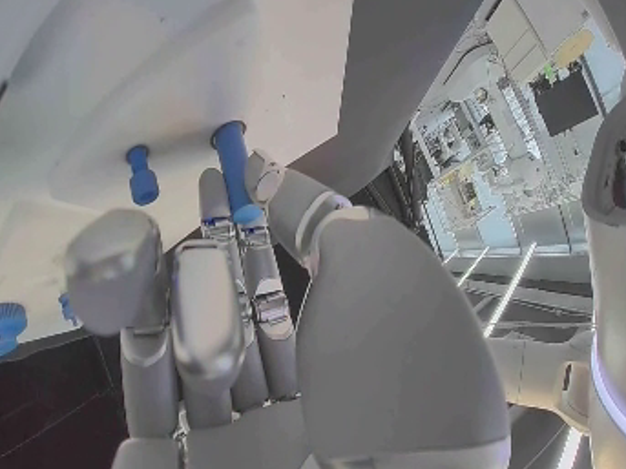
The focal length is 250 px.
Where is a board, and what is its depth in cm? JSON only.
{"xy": [157, 19], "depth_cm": 5.6}
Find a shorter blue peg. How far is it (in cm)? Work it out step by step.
Pixel: (141, 172)
Edges: (138, 144), (146, 204)
Apparent size = √((146 − 138)² + (204 − 144)²) = 61 px
Physical size ≈ 2.4 cm
Depth = focal length × physical size ÷ apparent size = 250 × 2.4 ÷ 61 = 9.8 cm
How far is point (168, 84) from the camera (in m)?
0.08
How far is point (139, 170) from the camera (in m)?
0.09
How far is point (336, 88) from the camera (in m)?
0.17
